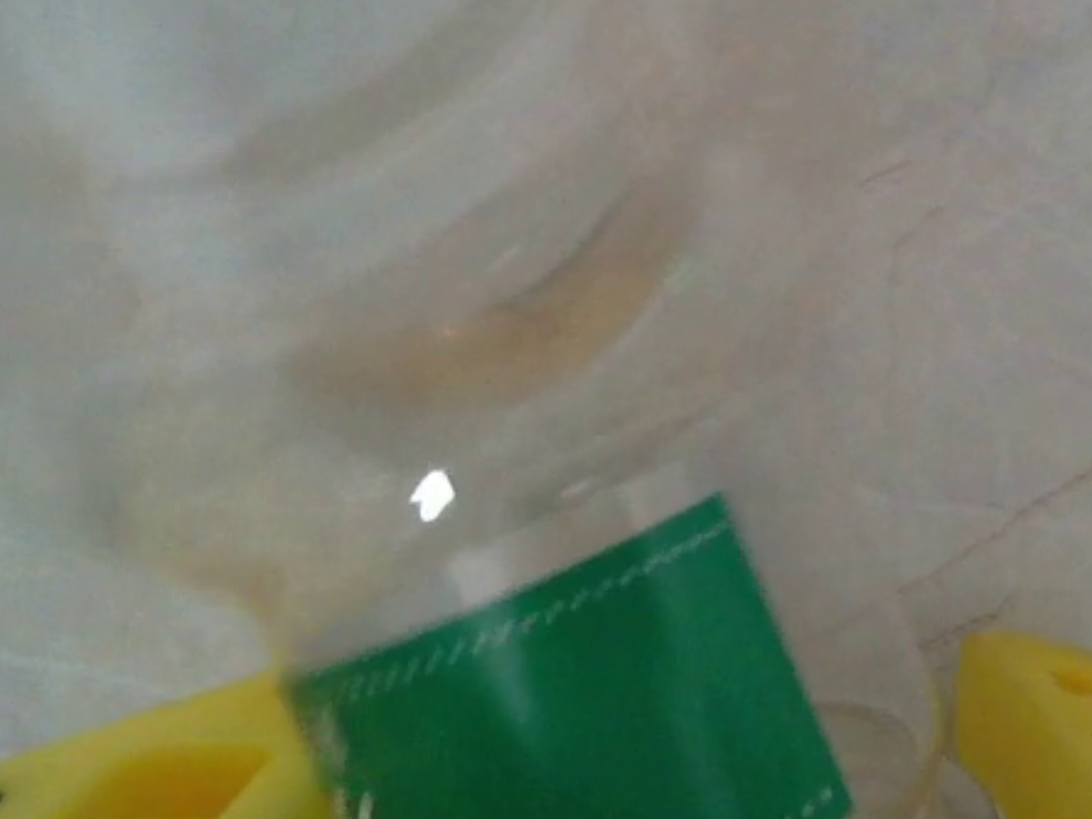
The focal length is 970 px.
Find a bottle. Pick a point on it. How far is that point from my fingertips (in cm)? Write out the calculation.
Where the fingertips would meet: at (697, 685), depth: about 9.3 cm
Bottle: at (439, 97), depth: about 9.9 cm
Forward = object depth - fingertip depth = 9.9 - 9.3 = 0.6 cm
Right of the fingertips: about -2.7 cm
Down from the fingertips: about -5.8 cm
Distance = sqrt(forward^2 + right^2 + down^2) = sqrt(0.6^2 + (-2.7)^2 + (-5.8)^2) = 6.4 cm
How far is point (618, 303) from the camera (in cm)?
9.7
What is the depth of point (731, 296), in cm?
9.7
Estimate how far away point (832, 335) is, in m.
0.097
